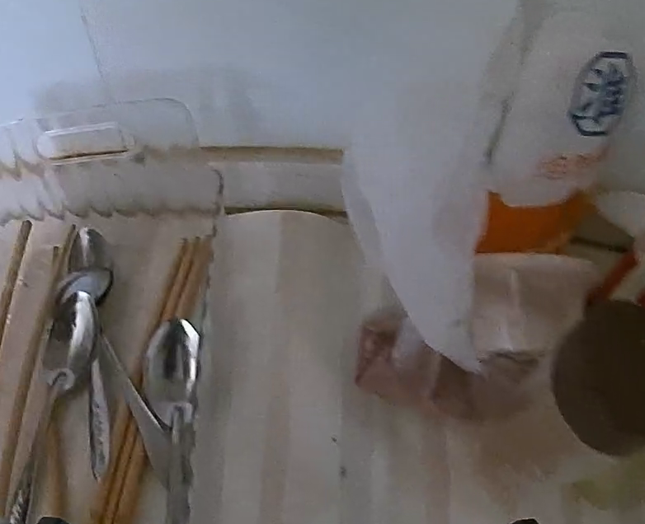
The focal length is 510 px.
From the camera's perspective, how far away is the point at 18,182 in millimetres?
312

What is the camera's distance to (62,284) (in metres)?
0.291

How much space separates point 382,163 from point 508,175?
0.053 metres

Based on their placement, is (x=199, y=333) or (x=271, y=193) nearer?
(x=199, y=333)

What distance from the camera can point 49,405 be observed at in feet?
0.835

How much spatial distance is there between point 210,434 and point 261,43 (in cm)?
20.9

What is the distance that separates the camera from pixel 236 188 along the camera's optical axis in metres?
0.325

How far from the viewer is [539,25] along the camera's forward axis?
17.5 cm

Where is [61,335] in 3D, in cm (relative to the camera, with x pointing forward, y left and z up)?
(27.0, 15.3, -3.8)

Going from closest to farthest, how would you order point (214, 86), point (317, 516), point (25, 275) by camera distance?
point (317, 516)
point (214, 86)
point (25, 275)

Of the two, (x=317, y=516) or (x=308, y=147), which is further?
(x=308, y=147)

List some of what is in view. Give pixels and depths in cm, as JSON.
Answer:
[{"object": "white plastic bag", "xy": [423, 165], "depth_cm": 19.4}, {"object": "brown lid", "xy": [621, 379], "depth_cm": 15.8}]

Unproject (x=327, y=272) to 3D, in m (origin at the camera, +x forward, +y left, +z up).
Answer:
(0.313, -0.003, -0.006)

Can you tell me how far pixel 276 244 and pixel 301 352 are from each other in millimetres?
76

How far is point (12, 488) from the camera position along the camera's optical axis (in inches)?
8.85

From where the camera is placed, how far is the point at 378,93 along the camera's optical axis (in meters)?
0.211

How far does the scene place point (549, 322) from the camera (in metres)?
0.202

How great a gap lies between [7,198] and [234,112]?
0.181 meters
